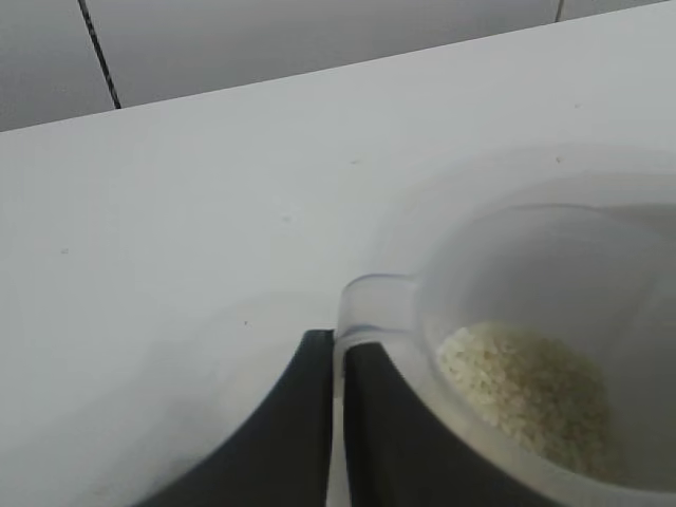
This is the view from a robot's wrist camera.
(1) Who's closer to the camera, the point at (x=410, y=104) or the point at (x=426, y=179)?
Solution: point at (x=426, y=179)
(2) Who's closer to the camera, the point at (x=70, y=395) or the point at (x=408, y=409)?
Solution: point at (x=408, y=409)
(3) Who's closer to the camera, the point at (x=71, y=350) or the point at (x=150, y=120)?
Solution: point at (x=71, y=350)
